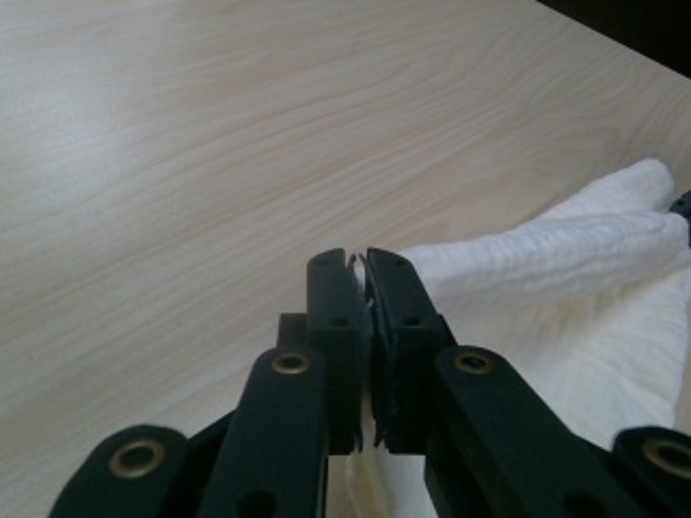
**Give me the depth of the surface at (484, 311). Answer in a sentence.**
Relative to the camera, the surface at (484, 311) sits at a depth of 19.3 centimeters.

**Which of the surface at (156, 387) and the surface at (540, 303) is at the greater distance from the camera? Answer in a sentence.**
Between the surface at (540, 303) and the surface at (156, 387), the one that lies farther from the camera is the surface at (540, 303).

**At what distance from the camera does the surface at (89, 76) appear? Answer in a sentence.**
The photo places the surface at (89, 76) at a depth of 25.0 centimeters.

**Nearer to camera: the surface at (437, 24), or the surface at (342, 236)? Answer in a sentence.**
The nearer to the camera, of the surface at (437, 24) and the surface at (342, 236), is the surface at (342, 236).

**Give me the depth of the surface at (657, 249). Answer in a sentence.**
Measured from the camera, the surface at (657, 249) is 23.6 centimeters away.

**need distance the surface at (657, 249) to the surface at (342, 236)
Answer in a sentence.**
The actual distance between the surface at (657, 249) and the surface at (342, 236) is close to 15.2 centimeters.

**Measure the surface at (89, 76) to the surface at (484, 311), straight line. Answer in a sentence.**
The segment joining the surface at (89, 76) and the surface at (484, 311) has a length of 24.0 centimeters.

